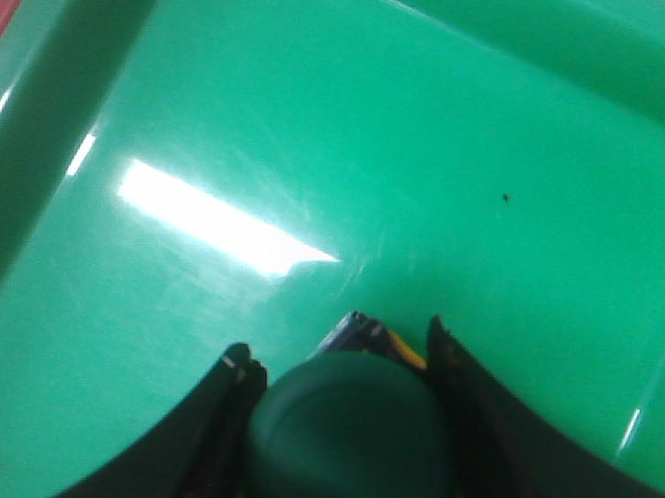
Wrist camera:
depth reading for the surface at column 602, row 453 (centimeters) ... 19.2
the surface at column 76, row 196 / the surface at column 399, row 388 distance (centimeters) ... 15.5
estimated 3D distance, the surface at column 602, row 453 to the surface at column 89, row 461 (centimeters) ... 17.8
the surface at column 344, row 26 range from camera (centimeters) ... 20.5
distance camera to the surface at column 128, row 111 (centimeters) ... 20.3
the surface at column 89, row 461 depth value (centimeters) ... 19.4
